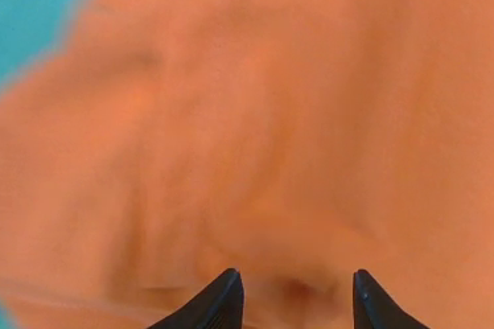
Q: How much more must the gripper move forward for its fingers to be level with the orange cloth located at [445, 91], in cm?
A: 7.2 cm.
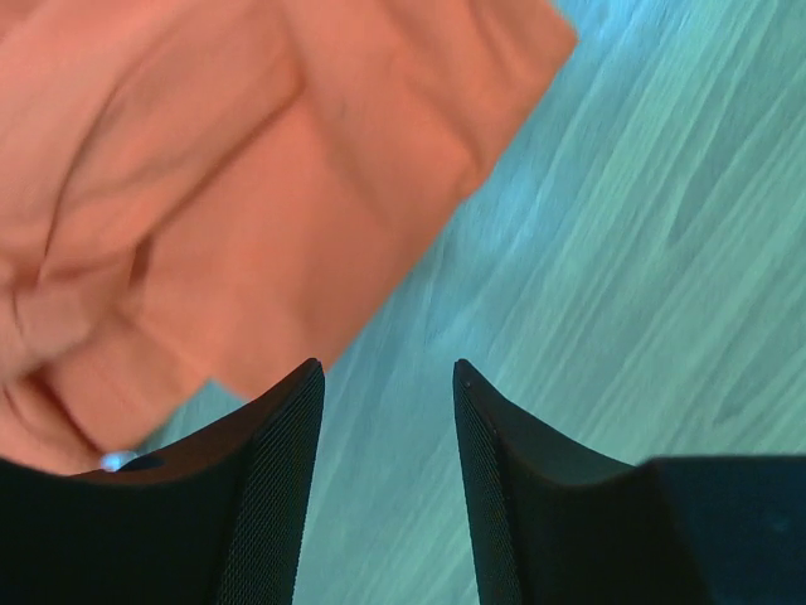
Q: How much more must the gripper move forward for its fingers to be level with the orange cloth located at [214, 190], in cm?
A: 5.2 cm.
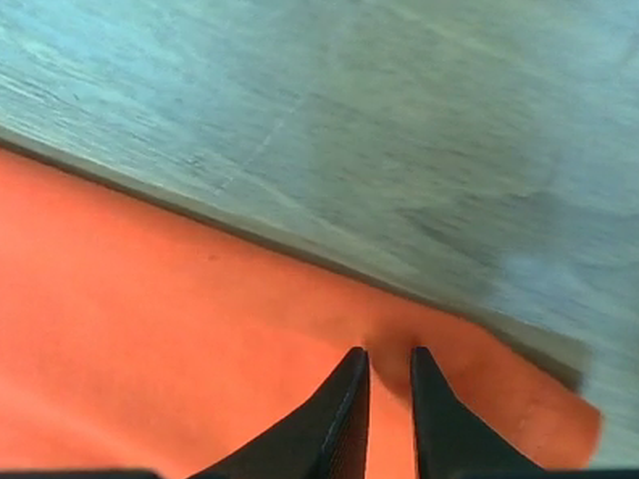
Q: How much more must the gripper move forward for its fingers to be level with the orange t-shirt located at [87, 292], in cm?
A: 1.6 cm.
